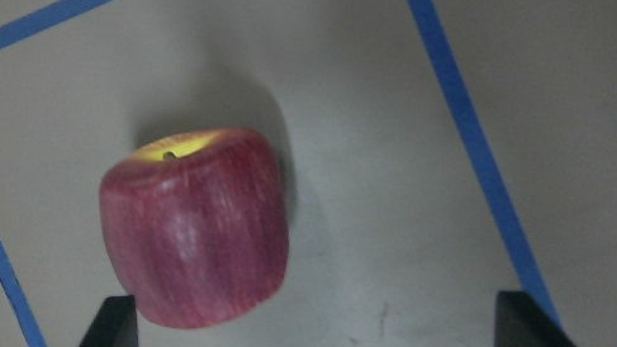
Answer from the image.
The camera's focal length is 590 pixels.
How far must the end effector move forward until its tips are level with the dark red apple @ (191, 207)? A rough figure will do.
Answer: 5 cm more.
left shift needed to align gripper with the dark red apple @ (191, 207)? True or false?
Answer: true
